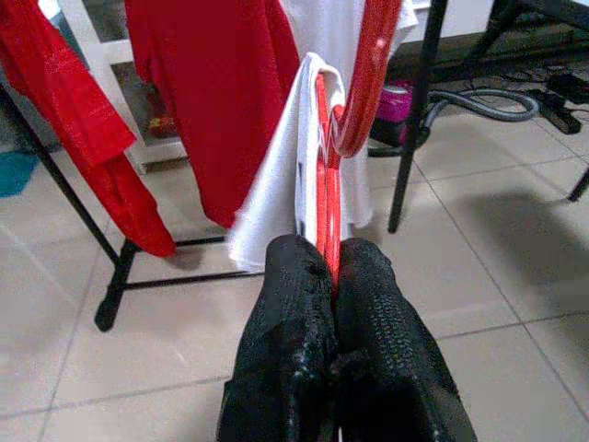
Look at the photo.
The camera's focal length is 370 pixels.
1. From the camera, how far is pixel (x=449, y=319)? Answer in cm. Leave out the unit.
85.1
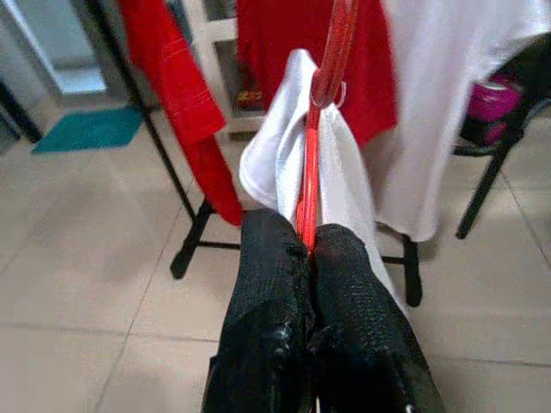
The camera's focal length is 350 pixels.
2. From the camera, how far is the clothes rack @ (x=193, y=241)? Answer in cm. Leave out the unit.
103.1
